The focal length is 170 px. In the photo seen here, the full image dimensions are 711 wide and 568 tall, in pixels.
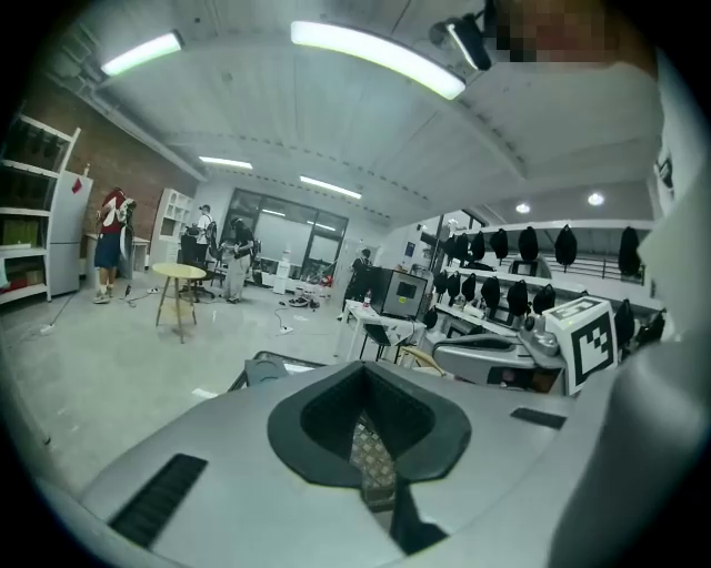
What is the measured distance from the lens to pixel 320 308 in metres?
3.784

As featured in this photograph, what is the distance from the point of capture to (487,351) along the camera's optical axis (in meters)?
0.134

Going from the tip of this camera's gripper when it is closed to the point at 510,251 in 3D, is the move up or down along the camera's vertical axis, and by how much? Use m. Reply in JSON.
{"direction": "up", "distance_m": 0.355}

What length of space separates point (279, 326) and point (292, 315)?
580 millimetres

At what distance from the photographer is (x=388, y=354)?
237.3 cm

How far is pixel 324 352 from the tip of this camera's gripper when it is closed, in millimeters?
2177

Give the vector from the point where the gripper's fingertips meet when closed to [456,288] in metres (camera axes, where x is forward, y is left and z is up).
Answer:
(1.411, -0.947, -0.015)

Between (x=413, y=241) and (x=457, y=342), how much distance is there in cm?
551.8

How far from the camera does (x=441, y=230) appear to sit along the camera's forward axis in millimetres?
5733

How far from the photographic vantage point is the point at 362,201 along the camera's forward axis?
13.398 ft

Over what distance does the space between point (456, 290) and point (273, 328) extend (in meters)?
2.390

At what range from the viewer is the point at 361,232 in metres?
4.780

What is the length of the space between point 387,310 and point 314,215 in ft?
12.851

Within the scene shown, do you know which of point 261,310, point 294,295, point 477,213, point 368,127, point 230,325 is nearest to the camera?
point 368,127

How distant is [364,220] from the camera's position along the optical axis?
4752 mm

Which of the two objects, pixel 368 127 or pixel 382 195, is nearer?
pixel 368 127

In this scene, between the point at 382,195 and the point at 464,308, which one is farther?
the point at 382,195

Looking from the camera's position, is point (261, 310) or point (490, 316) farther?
point (261, 310)

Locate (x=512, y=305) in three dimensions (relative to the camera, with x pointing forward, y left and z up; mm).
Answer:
(943, -1093, -169)

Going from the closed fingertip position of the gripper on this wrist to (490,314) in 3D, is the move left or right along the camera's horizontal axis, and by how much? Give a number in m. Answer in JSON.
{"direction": "right", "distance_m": 1.168}

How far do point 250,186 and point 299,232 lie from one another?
192.1cm

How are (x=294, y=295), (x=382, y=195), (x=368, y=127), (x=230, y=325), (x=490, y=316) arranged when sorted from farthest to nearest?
(x=294, y=295) > (x=382, y=195) > (x=230, y=325) > (x=368, y=127) > (x=490, y=316)

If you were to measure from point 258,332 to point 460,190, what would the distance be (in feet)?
12.368

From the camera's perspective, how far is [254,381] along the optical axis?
1.510 ft

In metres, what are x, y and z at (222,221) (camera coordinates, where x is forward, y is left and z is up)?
(3.737, 3.767, 1.685)

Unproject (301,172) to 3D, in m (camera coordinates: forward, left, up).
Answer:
(3.168, 1.251, 2.393)

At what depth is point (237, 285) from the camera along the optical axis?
8.629 ft
